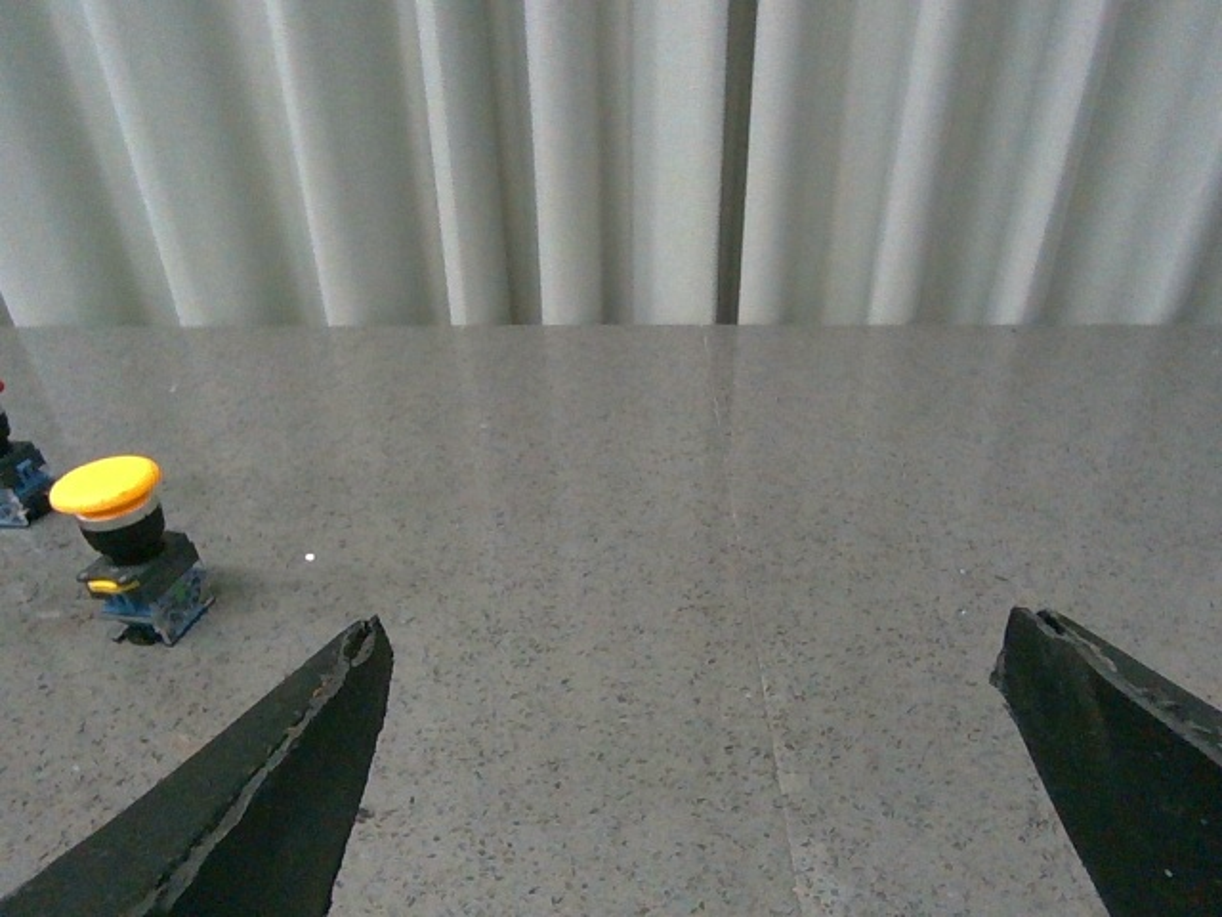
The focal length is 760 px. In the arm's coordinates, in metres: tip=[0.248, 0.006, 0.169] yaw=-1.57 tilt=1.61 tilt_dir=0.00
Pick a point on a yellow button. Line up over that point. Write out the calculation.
Yellow button: pixel (128, 547)
Where the gripper would land: below the picture
Offset right in the picture ≈ -0.209 m
Offset up in the picture ≈ 0.180 m
Picture right, in the arm's axes = (cos(yaw), sin(yaw)) = (cos(-1.57), sin(-1.57)) = (0.001, -1.000)
Picture up, in the arm's axes = (-sin(yaw), cos(yaw)) = (1.000, 0.001)
Move = offset right × picture right + offset up × picture up = -0.209 × (0.001, -1.000) + 0.180 × (1.000, 0.001) = (0.180, 0.209) m
Target = tip + move = (0.248, 0.006) + (0.180, 0.209) = (0.428, 0.215) m
Distance to move = √(0.180² + 0.209²) = 0.276 m
Lined up before moving (within 0.02 m)? 0.276 ≥ 0.02, so no
